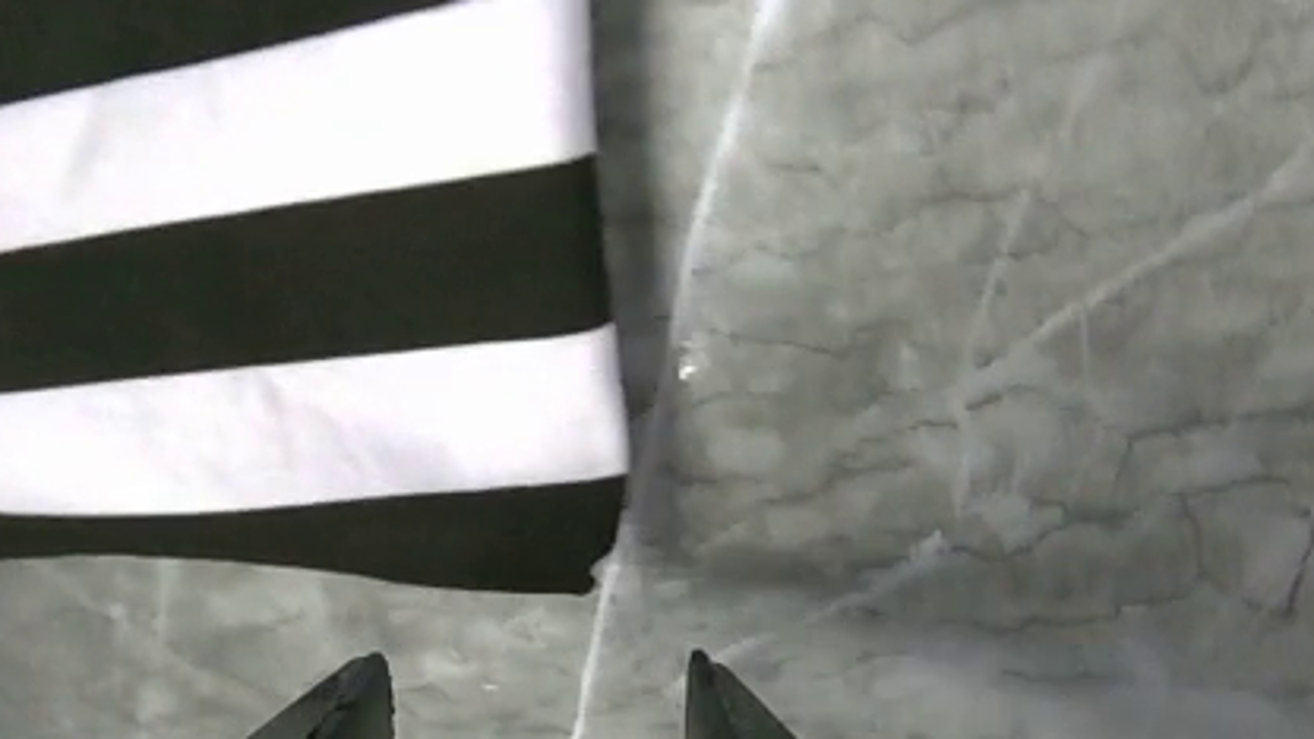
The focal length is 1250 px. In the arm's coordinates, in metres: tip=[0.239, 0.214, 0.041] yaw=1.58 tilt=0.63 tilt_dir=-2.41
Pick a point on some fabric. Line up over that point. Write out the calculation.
Fabric: pixel (58, 165)
Going straight down, the gripper lands at: (634, 593)
Error right in the picture ≈ -0.078 m
Error up in the picture ≈ 0.057 m
Picture right, in the arm's axes = (cos(yaw), sin(yaw)) = (cos(1.58), sin(1.58)) = (-0.009, 1.000)
Picture up, in the arm's axes = (-sin(yaw), cos(yaw)) = (-1.000, -0.009)
Move = error right × picture right + error up × picture up = -0.078 × (-0.009, 1.000) + 0.057 × (-1.000, -0.009) = (-0.056, -0.079) m
Goal = tip + move = (0.239, 0.214) + (-0.056, -0.079) = (0.183, 0.135) m
Distance to move = √((-0.056)² + (-0.079)²) = 0.097 m
Lined up before moving (within 0.02 m)? 0.097 ≥ 0.02, so no
